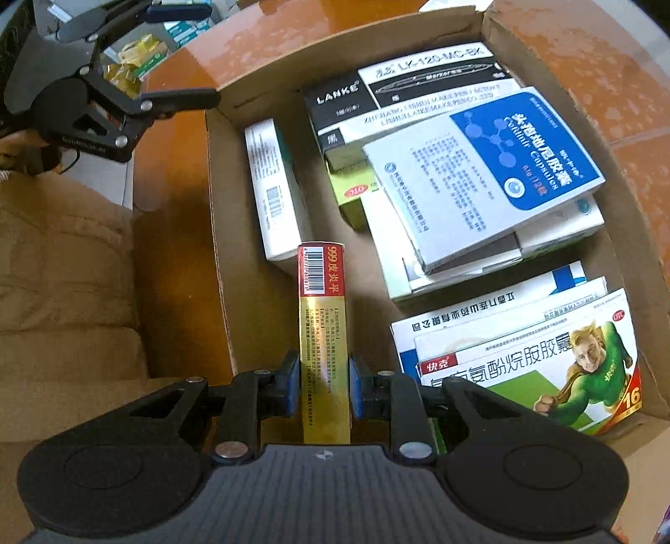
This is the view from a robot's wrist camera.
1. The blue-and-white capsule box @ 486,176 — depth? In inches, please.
Approximately 4.9 in
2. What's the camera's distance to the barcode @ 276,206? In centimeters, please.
Approximately 19.4 cm
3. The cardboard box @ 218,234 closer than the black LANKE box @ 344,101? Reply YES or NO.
YES
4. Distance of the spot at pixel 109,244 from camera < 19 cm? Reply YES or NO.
NO
